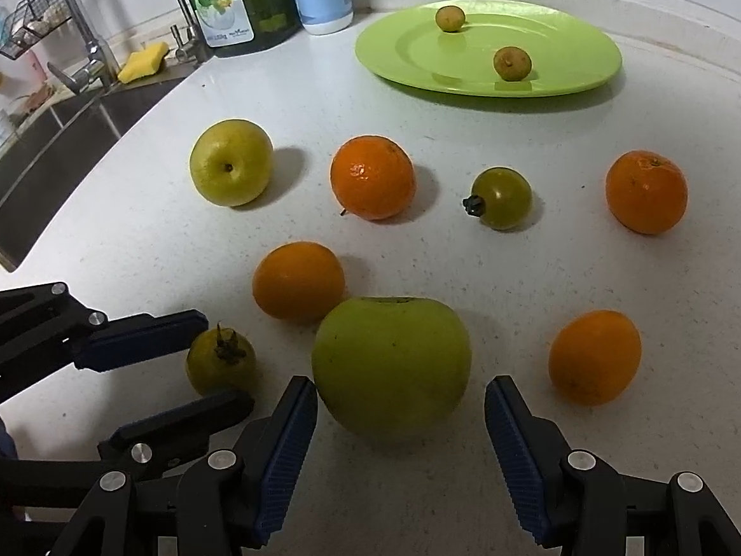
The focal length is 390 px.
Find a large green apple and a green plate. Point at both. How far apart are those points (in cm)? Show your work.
Large green apple: at (389, 362), depth ≈ 10.2 cm
Green plate: at (407, 49), depth ≈ 29.1 cm
Gap in the image plane ≈ 21.6 cm
Depth gap = 29.1 - 10.2 = 18.9 cm
Total distance = √(gap in the image plane² + depth gap²) = √(21.6² + 18.9²) = 28.7 cm
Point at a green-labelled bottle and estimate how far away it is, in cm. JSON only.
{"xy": [259, 20], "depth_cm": 33.3}
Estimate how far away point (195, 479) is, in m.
0.066
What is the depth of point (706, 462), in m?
0.105
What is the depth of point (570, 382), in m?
0.117
